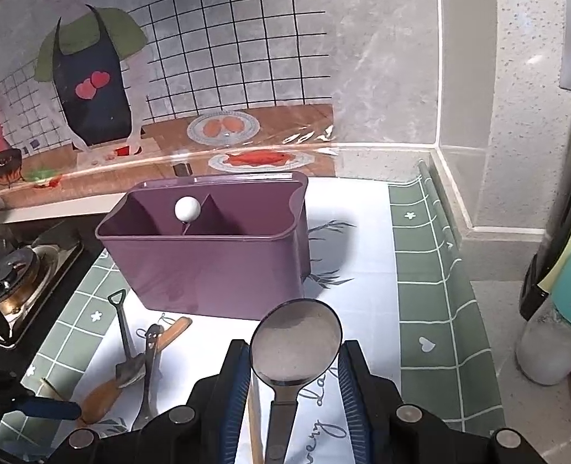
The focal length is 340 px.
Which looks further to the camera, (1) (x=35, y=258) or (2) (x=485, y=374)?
(1) (x=35, y=258)

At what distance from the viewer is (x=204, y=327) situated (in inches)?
12.41

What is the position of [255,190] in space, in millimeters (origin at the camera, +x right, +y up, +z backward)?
(-27, 38, -310)

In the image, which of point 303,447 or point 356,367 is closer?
point 356,367

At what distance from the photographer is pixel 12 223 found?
0.60 m

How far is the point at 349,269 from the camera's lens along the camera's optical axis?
0.35m

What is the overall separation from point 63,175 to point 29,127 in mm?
142

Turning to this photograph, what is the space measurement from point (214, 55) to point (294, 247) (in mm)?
331

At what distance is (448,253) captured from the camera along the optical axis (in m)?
0.32

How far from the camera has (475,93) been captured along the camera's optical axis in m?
0.27

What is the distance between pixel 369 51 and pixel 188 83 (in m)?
0.26

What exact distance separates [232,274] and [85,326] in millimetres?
206

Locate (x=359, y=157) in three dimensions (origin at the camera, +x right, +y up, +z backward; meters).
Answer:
(0.105, 0.109, -0.475)

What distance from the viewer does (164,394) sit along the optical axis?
25.8 centimetres

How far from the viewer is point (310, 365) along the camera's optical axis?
4.58 inches

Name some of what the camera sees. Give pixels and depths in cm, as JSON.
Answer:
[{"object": "caddy", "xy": [213, 268], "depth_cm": 27.5}, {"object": "gas stove", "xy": [14, 274], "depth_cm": 38.5}, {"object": "round metal spoon", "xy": [298, 342], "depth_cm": 12.0}]

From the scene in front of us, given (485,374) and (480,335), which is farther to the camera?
(480,335)

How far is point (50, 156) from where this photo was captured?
1.919 ft
